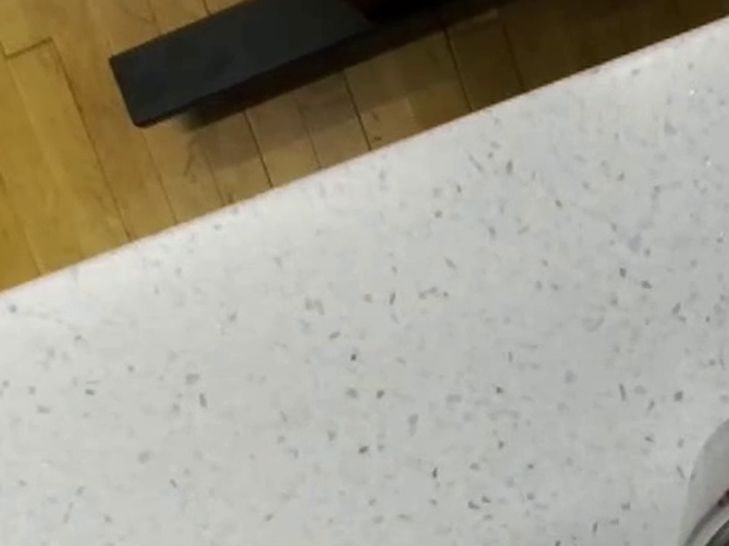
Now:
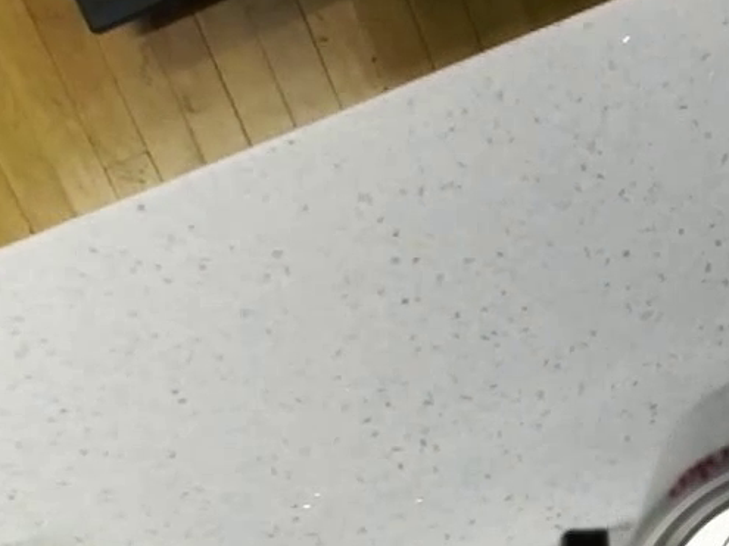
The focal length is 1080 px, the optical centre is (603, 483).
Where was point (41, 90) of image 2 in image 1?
[83, 185]
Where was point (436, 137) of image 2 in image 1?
[414, 226]
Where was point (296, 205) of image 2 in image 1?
[218, 313]
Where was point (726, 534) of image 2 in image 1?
moved
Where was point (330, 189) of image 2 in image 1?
[265, 292]
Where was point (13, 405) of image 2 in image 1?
out of view
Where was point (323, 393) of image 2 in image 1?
out of view
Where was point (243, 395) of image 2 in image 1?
out of view
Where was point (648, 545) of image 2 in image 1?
moved
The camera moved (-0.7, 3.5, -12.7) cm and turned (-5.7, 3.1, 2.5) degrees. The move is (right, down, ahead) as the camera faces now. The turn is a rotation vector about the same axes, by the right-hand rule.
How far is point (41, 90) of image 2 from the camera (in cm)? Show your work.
Same point in image 1: (83, 185)
Lens distortion: small
Without the rotation = (83, 185) rotated by (5.7, -3.1, -2.5) degrees = (-26, 81)
Disparity in x = -26 - 41 = -67 px
Pixels from centre = -26 - 603 = -629 px
Depth = (focal length · move right - pixels from centre · move ahead) / disparity = (1080 · (-0.7) - (-629) · (-12.7)) / (-67) = (-756 - 7988.3) / (-67) = -8744.3 / (-67) = 130.5 cm
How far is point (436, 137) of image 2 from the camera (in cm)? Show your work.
Same point in image 1: (414, 226)
Lens distortion: small
Without the rotation = (414, 226) rotated by (5.7, -3.1, -2.5) degrees = (333, 116)
Disparity in x = 333 - 436 = -103 px
Pixels from centre = 333 - 603 = -270 px
Depth = (focal length · move right - pixels from centre · move ahead) / disparity = (1080 · (-0.7) - (-270) · (-12.7)) / (-103) = (-756 - 3429) / (-103) = -4185 / (-103) = 40.6 cm
